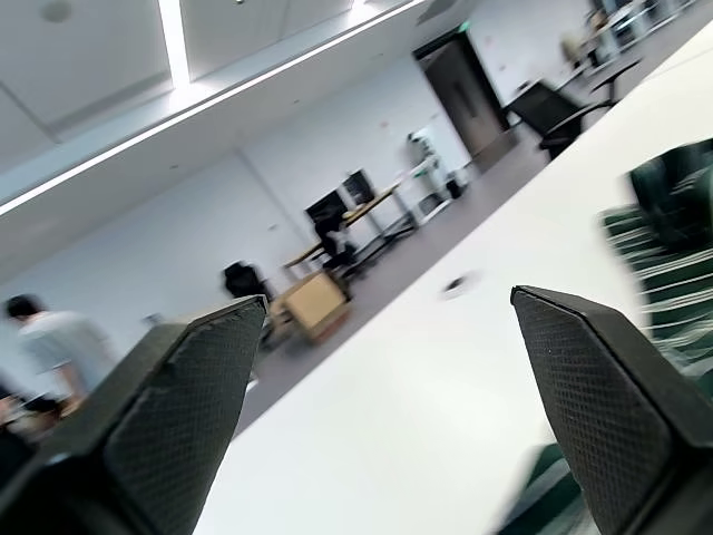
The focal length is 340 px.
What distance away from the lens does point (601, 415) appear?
6.1cm

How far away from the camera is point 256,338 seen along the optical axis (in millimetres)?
96

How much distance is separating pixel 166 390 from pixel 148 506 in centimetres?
1.8

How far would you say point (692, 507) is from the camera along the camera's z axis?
0.047 metres

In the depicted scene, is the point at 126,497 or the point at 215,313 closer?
the point at 126,497

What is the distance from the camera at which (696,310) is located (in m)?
0.230

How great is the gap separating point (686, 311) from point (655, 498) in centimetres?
26.1

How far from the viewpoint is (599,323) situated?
0.065 metres

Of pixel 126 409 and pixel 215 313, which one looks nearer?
pixel 126 409

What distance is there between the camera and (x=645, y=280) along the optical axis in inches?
11.24

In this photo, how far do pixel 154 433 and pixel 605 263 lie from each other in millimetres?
395

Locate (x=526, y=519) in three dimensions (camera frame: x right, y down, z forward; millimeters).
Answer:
(87, 129, 186)

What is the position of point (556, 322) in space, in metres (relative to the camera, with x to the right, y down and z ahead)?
(0.043, 0.008, 0.076)

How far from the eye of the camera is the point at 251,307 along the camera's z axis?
0.093m

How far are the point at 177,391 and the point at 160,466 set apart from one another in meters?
0.012

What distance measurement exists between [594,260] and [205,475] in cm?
39.9

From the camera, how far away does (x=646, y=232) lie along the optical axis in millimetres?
337

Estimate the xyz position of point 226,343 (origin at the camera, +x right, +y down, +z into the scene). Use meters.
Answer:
(-0.033, 0.014, 0.079)

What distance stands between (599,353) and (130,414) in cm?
8.0

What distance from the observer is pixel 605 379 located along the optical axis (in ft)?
0.197
